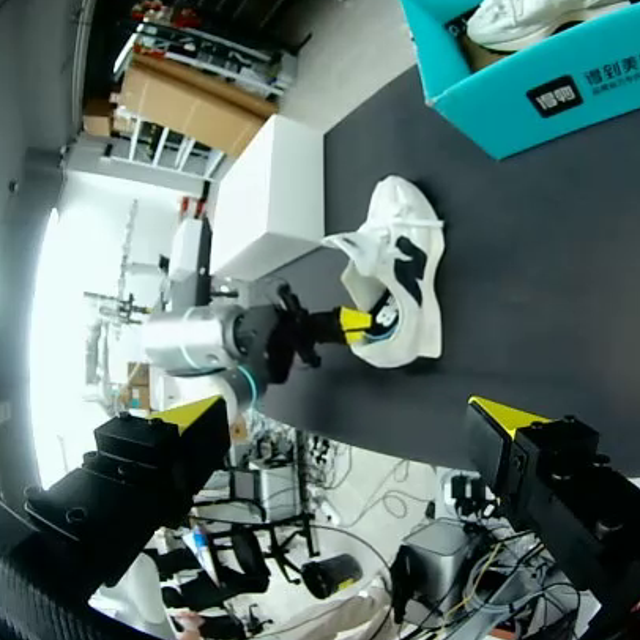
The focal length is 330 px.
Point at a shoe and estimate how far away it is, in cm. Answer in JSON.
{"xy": [398, 248], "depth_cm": 44.7}
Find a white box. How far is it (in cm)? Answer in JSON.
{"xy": [268, 213], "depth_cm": 62.8}
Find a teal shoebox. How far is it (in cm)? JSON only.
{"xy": [565, 79], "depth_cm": 23.5}
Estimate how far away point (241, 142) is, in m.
3.49
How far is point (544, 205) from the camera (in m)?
0.35
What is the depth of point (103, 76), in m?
3.10
